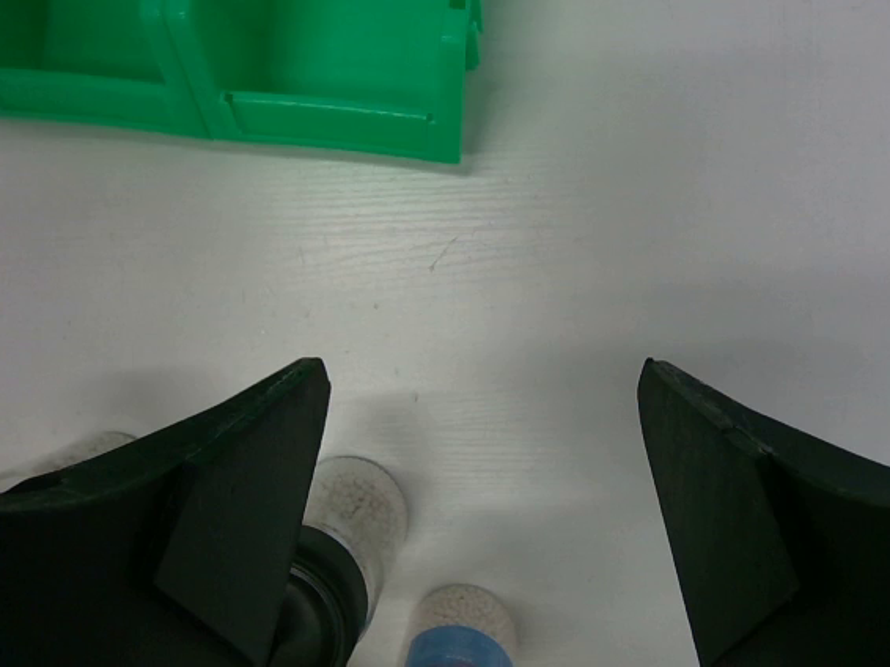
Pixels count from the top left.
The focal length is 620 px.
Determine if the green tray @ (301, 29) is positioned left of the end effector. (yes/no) yes
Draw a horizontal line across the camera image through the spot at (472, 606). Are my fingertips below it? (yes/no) no
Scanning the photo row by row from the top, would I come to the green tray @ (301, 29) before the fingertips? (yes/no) yes
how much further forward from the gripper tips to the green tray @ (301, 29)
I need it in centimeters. 22.5 centimeters
